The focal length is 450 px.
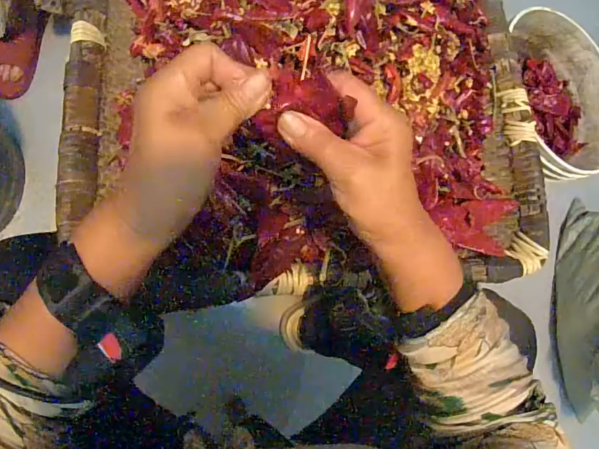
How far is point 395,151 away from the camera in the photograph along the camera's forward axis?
266 mm

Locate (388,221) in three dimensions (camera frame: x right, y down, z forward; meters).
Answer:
(0.056, -0.002, 0.277)

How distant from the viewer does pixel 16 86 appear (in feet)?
2.22

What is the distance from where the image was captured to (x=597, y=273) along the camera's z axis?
2.746 ft

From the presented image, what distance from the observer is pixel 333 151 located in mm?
269

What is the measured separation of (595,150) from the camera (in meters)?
0.66

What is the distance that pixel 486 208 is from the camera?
1.673 ft

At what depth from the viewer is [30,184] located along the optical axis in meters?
0.70

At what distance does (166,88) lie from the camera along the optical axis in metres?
0.24

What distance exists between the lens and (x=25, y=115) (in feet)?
2.28
